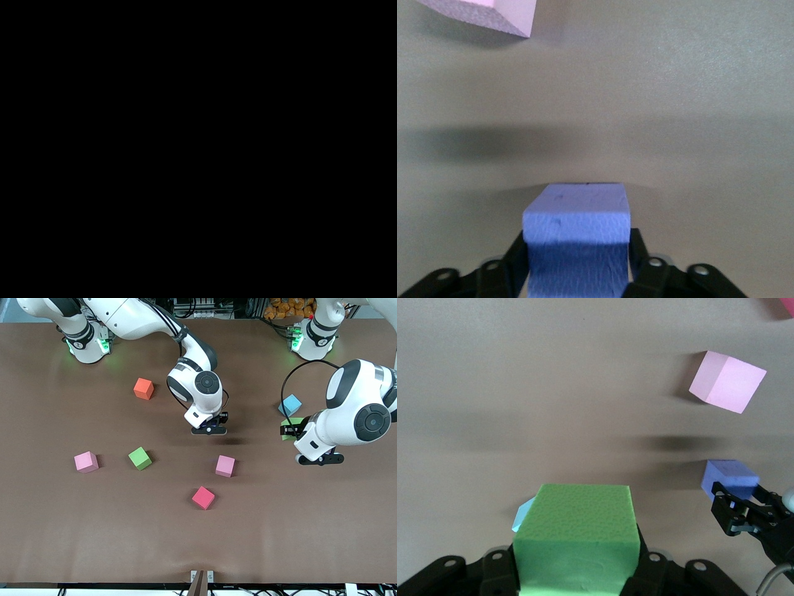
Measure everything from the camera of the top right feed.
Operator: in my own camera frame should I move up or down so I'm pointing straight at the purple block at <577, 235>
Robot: up
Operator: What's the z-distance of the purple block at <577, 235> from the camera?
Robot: 12.6 cm
